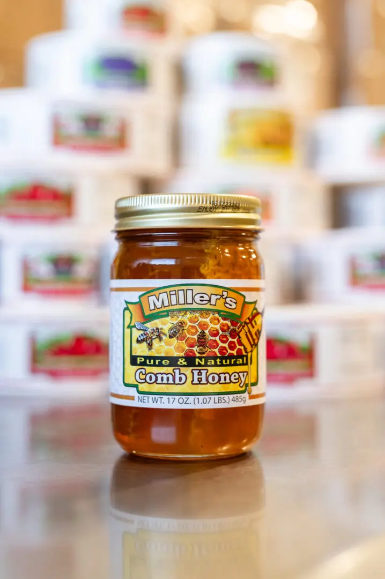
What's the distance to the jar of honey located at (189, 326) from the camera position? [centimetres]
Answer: 53.7
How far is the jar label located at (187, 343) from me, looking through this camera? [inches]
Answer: 21.1
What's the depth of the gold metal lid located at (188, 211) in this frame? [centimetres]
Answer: 54.2
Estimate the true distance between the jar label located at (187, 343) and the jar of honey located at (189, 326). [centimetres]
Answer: 0.8
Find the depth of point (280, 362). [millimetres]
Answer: 796
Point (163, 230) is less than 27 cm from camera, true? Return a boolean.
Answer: False
